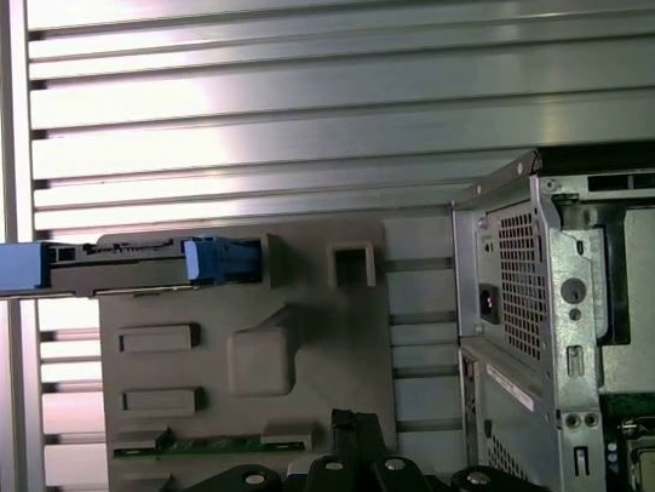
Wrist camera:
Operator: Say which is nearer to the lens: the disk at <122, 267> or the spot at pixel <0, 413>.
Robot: disk at <122, 267>
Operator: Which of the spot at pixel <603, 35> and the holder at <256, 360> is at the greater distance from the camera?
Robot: spot at pixel <603, 35>
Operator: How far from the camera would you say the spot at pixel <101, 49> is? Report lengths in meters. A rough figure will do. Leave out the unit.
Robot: 0.38
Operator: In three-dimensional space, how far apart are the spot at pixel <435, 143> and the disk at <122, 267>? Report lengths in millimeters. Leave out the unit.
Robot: 243
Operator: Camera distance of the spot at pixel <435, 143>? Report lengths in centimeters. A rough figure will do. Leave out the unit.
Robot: 36
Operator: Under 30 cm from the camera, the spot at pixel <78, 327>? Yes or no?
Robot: No.
